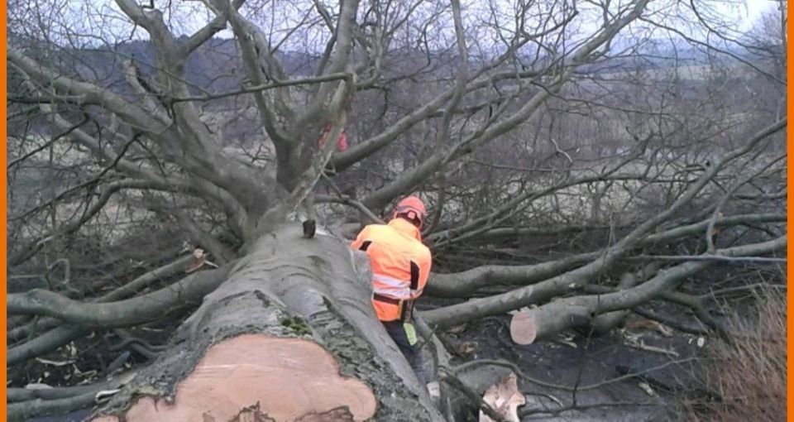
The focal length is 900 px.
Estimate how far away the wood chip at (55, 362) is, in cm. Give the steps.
Opposite edges: (35, 360), (74, 362)
True size ≈ 28.1 cm
Apparent size = √((74 − 35)² + (362 − 360)²) = 39 px
Depth = focal length × true size / apparent size = 900 × 28.1 / 39 = 648.5 cm
